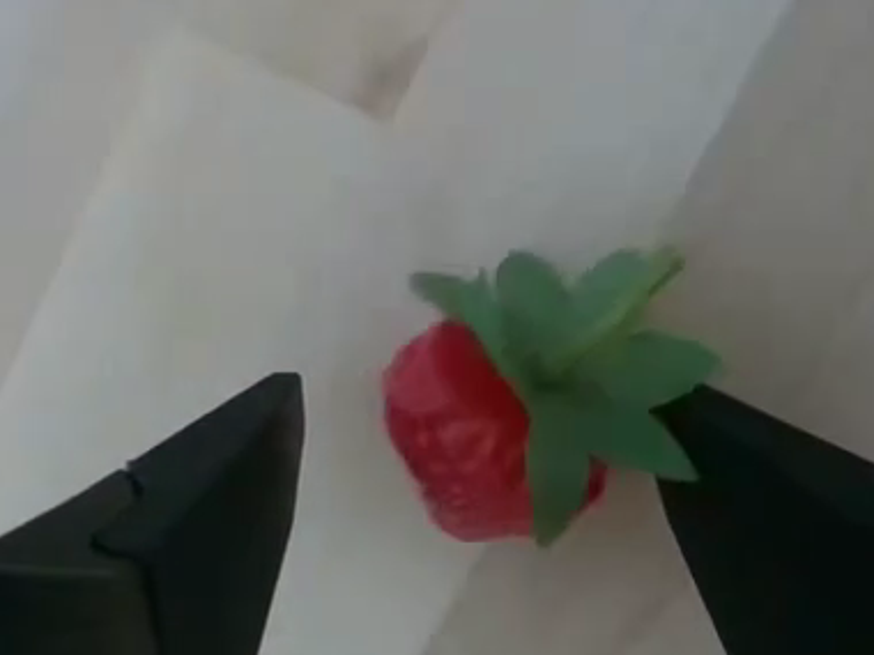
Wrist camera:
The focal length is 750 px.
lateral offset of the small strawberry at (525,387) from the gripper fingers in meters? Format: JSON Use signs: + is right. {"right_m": 0.004}
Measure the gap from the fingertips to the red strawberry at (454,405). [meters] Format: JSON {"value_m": 0.020}
